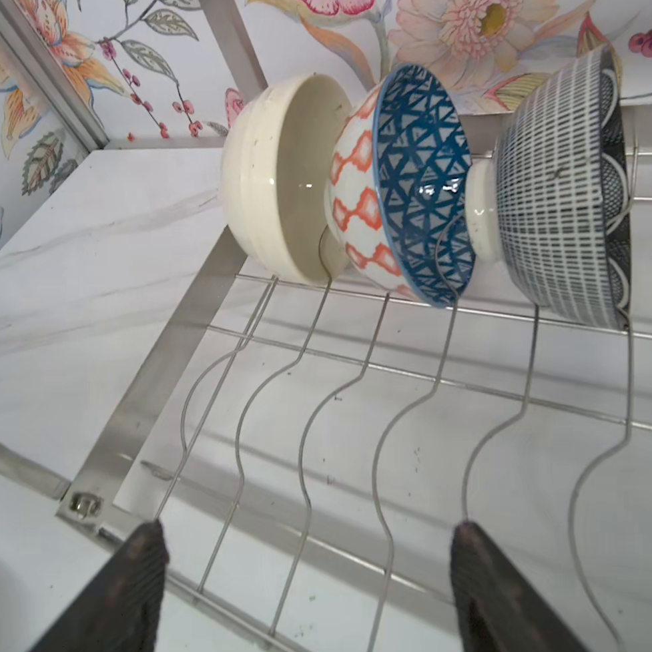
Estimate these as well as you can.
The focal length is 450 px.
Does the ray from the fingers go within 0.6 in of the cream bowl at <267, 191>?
nope
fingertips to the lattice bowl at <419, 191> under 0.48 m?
yep
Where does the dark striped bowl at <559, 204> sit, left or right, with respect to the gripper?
right
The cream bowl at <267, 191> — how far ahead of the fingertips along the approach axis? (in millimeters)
156 mm
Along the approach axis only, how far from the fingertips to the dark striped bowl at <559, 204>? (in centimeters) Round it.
10 cm
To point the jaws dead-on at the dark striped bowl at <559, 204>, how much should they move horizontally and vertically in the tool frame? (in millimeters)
96 mm right, 41 mm up
